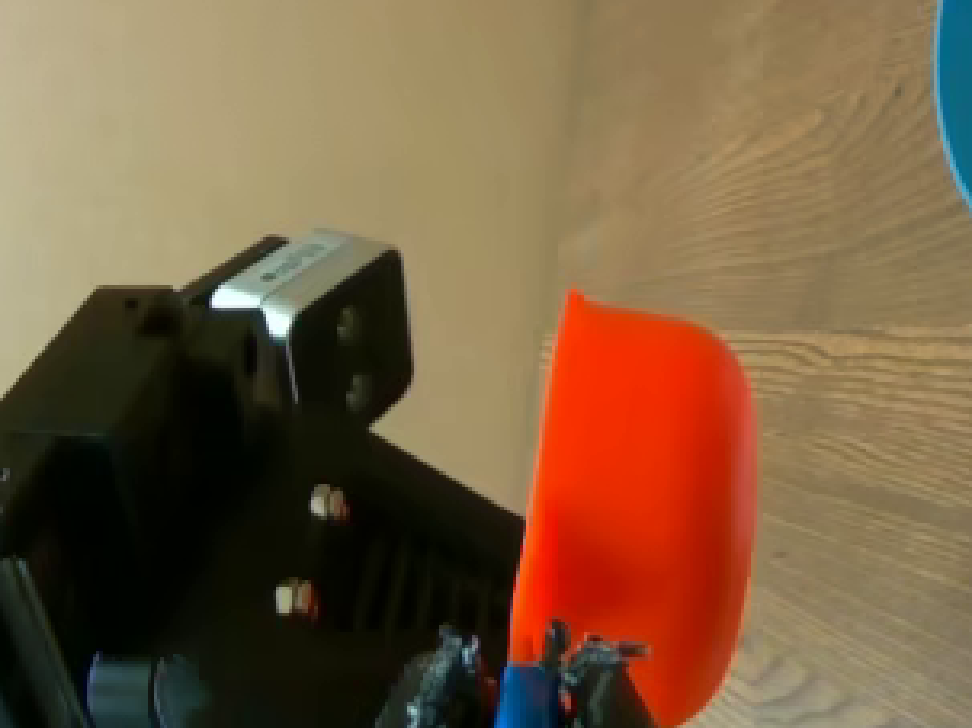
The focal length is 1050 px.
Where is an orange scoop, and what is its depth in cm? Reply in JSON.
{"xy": [646, 447], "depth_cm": 13.6}
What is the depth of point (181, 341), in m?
0.164
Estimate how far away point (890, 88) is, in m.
0.498
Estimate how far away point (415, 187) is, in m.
0.947
